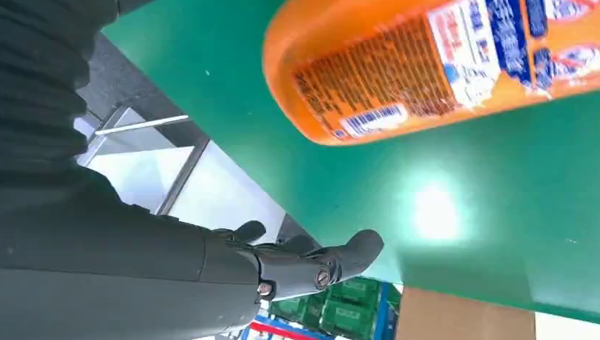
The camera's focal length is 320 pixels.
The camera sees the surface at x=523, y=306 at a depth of 513 millimetres.
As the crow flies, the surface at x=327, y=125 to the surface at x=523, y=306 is 562 millimetres.
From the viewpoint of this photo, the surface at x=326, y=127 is 156 millimetres away.
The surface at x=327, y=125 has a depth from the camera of 155 millimetres.
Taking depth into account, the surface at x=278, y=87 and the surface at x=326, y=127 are 30 millimetres apart.
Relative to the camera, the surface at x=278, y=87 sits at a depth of 151 millimetres.
